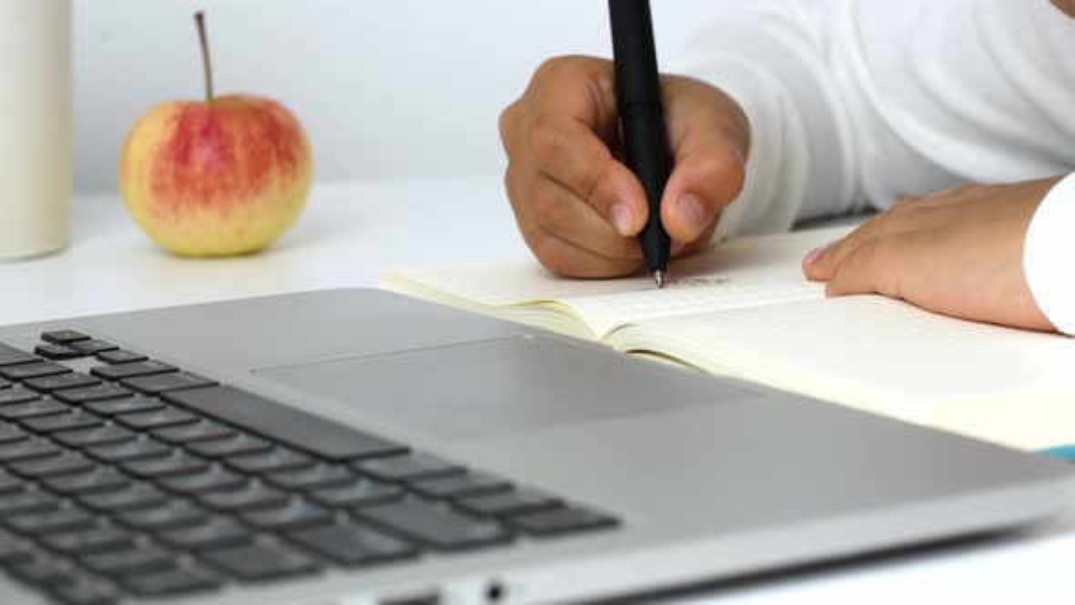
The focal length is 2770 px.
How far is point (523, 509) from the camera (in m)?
0.569
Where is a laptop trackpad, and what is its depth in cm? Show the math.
Location: (500, 387)
Opposite edges: (255, 372), (747, 390)
Size in the image = sqrt((747 - 255)^2 + (390 - 372)^2) = 492 px
Actual size ≈ 12.1 cm
Distance = focal length * actual size / size in the image = 2770 * 12.1 / 492 = 68.1 cm
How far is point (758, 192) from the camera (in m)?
1.026
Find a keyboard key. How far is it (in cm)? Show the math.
Location: (283, 423)
Opposite edges: (164, 394), (403, 451)
Size in the image = sqrt((403 - 164)^2 + (451 - 394)^2) = 246 px
Actual size ≈ 5.7 cm
Distance = focal length * actual size / size in the image = 2770 * 5.7 / 246 = 64.2 cm
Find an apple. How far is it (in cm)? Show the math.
Location: (215, 172)
Opposite edges: (121, 183), (312, 159)
Size in the image = sqrt((312 - 121)^2 + (183 - 159)^2) = 193 px
Actual size ≈ 7.4 cm
Distance = focal length * actual size / size in the image = 2770 * 7.4 / 193 = 106.2 cm
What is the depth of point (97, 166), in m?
1.272
